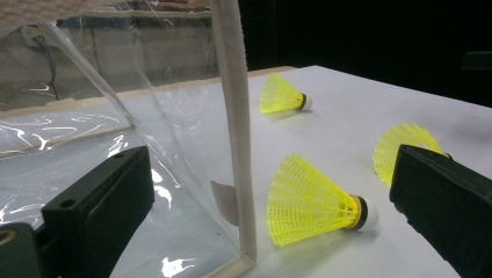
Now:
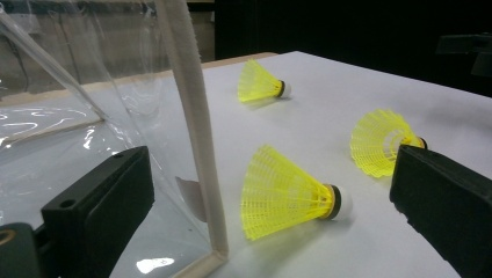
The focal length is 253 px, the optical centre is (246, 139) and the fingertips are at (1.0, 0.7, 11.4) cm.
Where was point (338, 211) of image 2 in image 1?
[364, 223]
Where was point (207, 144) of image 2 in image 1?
[245, 149]
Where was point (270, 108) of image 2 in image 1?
[292, 120]
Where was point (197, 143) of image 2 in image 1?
[237, 148]
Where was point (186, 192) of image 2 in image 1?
[219, 196]
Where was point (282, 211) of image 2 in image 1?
[308, 219]
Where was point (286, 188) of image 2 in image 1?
[312, 197]
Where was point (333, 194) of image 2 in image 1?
[359, 204]
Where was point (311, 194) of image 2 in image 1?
[338, 203]
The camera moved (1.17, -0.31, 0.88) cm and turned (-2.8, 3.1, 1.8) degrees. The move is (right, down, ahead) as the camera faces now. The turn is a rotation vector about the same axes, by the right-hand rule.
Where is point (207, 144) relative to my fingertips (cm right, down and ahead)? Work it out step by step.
Same point in image 1: (245, 149)
Lens distortion: small
Without the rotation = (245, 149) rotated by (2.8, -3.1, -1.8) degrees = (231, 137)
Disparity in x = 231 - 207 = 24 px
Pixels from centre = 231 - 246 = -15 px
Depth = (focal length * move right - pixels from centre * move ahead) / disparity = (253 * 1.17 - (-15) * 0.88) / 24 = (296.01 - (-13.2)) / 24 = 309.21 / 24 = 12.9 cm
Right of the camera = (x - centre x) * depth / focal length = (207 - 246) * 12.9 / 253 = -2.0 cm
Down from the camera = (y - centre y) * depth / focal length = (144 - 139) * 12.9 / 253 = 0.3 cm
From the fingertips = (right, down, depth) - fingertips = (-2.0, 0.3, 12.9) - (1.0, 0.7, 11.4) = (-3.0, -0.4, 1.5) cm
Would the fingertips close on that exact spot? no
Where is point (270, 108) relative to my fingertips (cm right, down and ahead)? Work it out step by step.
Same point in image 1: (292, 120)
Lens distortion: small
Without the rotation = (292, 120) rotated by (2.8, -3.1, -1.8) degrees = (277, 106)
Disparity in x = 277 - 270 = 7 px, too small to triangulate
Estimated depth: about 37.4 cm
Right of the camera = (x - centre x) * depth / focal length = (270 - 246) * 37.4 / 253 = 3.5 cm
Down from the camera = (y - centre y) * depth / focal length = (108 - 139) * 37.4 / 253 = -4.6 cm
From the fingertips = (right, down, depth) - fingertips = (3.5, -4.6, 37.4) - (1.0, 0.7, 11.4) = (2.5, -5.3, 26.0) cm
Would the fingertips close on that exact spot? no
